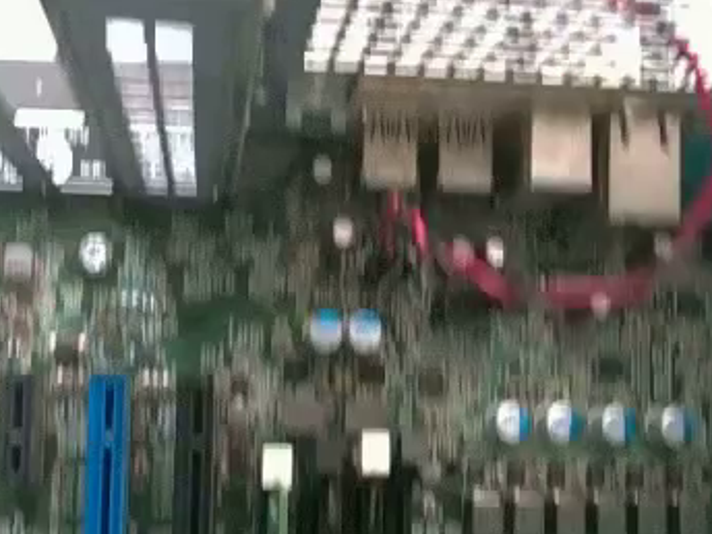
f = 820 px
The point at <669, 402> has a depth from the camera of 215 mm.
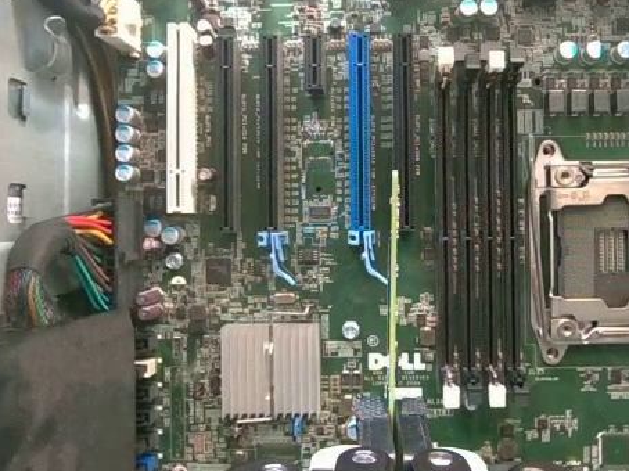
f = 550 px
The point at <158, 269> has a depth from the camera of 264 mm.
